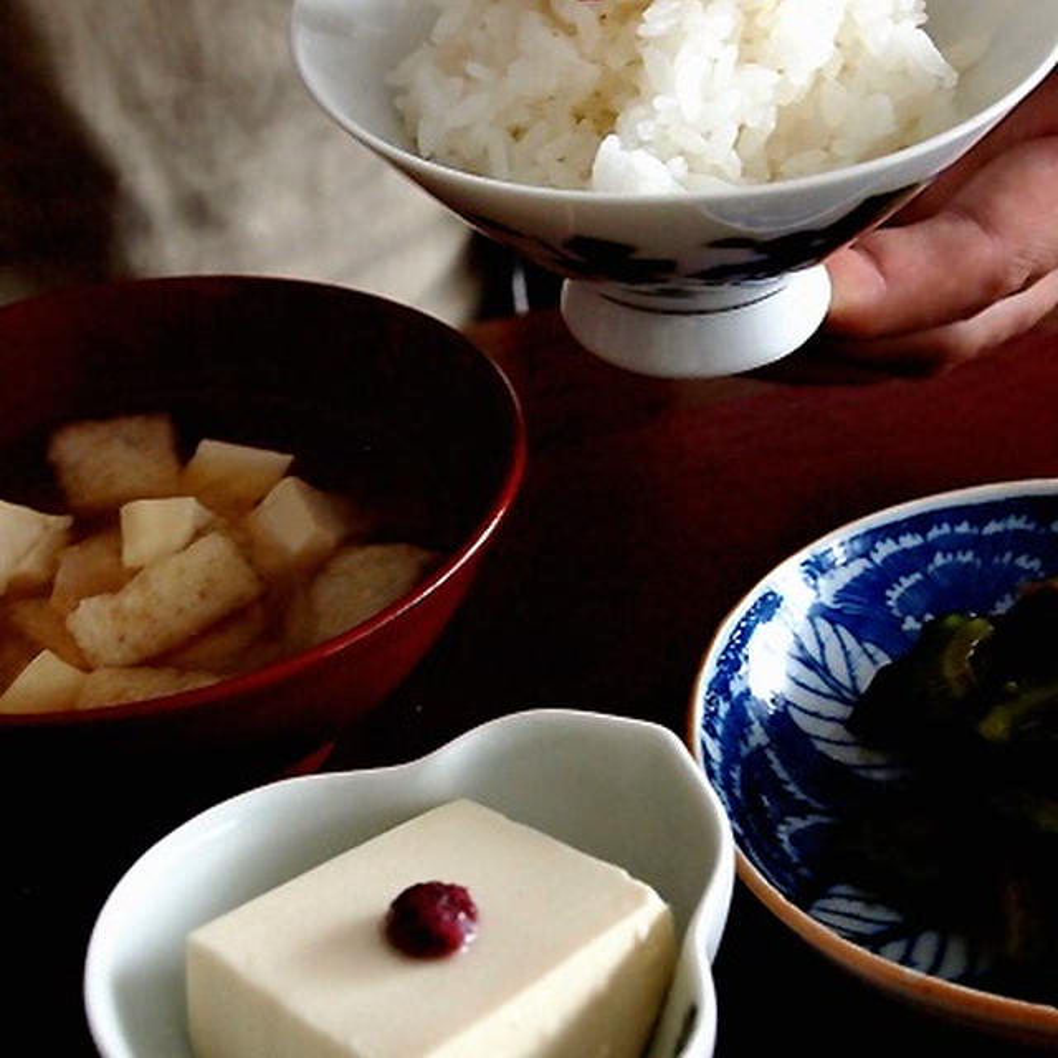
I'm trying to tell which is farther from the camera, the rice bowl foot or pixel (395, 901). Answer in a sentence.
The rice bowl foot is the more distant one.

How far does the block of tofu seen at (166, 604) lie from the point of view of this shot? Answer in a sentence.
I'd say 42.7 cm.

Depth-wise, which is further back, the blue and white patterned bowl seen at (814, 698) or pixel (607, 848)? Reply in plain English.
Looks like the blue and white patterned bowl seen at (814, 698).

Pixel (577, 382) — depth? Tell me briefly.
53.8 cm or so.

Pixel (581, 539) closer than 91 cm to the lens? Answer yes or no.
Yes.

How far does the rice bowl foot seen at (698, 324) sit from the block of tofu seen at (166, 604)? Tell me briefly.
About 9.2 cm, straight-line.

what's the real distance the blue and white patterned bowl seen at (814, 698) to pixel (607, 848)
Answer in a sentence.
It's about 8.7 cm.

